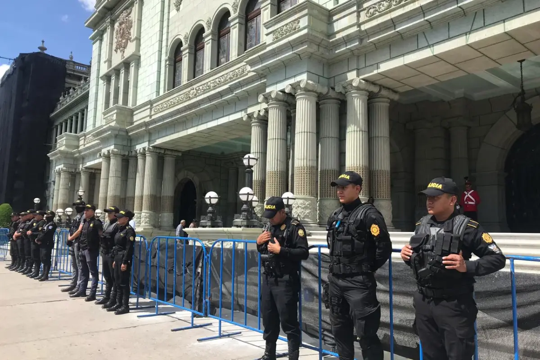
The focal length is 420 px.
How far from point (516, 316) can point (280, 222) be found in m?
2.40

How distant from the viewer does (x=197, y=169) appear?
26234 millimetres

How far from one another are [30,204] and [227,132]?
28.7m

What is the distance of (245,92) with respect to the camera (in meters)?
15.4

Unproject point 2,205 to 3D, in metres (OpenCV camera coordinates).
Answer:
(-21.57, 2.05, 33.78)

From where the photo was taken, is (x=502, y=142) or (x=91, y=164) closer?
(x=502, y=142)

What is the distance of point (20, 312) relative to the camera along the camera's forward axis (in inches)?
299

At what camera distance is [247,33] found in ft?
56.3

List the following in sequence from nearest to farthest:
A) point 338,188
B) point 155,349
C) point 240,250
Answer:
point 338,188
point 155,349
point 240,250

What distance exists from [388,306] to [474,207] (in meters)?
9.62

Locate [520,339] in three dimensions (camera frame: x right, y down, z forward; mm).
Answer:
(2170, 1376, 3623)

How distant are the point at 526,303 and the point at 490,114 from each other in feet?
43.7

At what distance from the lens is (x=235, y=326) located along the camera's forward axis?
662 cm

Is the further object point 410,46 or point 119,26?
point 119,26

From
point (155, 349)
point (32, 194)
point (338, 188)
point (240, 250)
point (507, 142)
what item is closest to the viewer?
point (338, 188)

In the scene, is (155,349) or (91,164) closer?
(155,349)

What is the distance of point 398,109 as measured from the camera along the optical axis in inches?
645

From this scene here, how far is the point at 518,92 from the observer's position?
14328mm

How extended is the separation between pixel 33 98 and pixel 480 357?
4384 cm

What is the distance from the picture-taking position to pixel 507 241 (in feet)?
25.9

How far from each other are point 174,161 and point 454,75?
15.4 meters

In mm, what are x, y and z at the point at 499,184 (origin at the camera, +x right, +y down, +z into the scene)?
(8041, 165, 14664)

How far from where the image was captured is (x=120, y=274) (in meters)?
7.39
